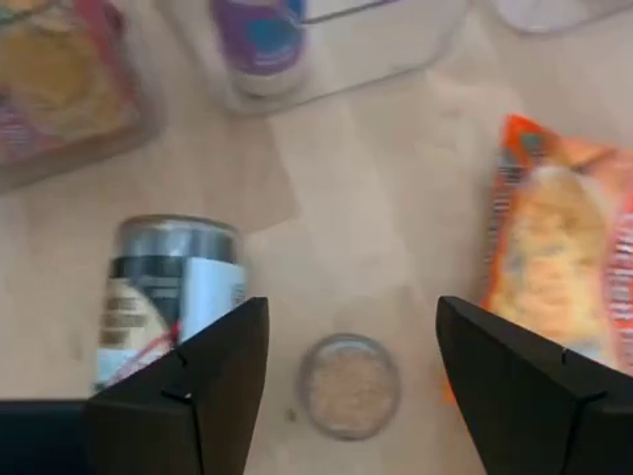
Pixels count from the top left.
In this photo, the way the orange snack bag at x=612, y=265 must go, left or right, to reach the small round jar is left.
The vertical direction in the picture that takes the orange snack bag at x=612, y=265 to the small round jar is down.
